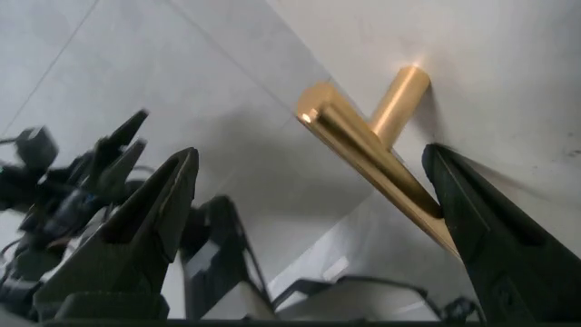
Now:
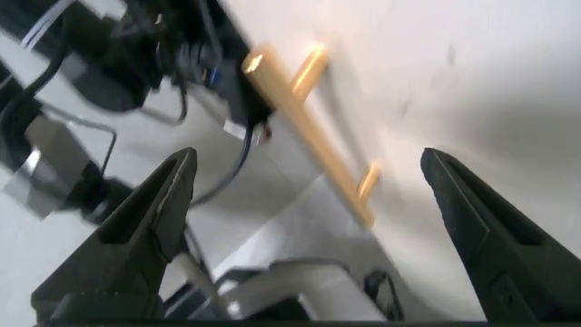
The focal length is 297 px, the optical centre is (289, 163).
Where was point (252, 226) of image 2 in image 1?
[322, 229]
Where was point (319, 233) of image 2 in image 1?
[394, 241]
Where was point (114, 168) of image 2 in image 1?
hidden
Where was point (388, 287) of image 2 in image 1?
[480, 314]
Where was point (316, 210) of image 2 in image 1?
[391, 214]
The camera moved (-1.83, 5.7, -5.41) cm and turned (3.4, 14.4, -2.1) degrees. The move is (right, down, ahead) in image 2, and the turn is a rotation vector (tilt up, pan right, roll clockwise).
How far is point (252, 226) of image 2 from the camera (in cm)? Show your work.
Same point in image 1: (322, 229)
Lens distortion: small
Without the rotation = (322, 229) rotated by (-3.4, -14.4, 2.1) degrees = (244, 248)
Disparity in y = 248 − 226 = 22 px
Pixels from centre = 248 − 163 = 85 px
Depth = (focal length × move down − pixels from centre × move ahead) / disparity = (297 × 5.7 − 85 × (-5.41)) / 22 = (1692.9 − (-459.85)) / 22 = 2152.75 / 22 = 97.9 cm
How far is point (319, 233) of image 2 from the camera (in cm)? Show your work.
Same point in image 1: (394, 241)
Lens distortion: small
Without the rotation = (394, 241) rotated by (-3.4, -14.4, 2.1) degrees = (313, 258)
Disparity in y = 258 − 233 = 25 px
Pixels from centre = 258 − 163 = 95 px
Depth = (focal length × move down − pixels from centre × move ahead) / disparity = (297 × 5.7 − 95 × (-5.41)) / 25 = (1692.9 − (-513.95)) / 25 = 2206.85 / 25 = 88.3 cm
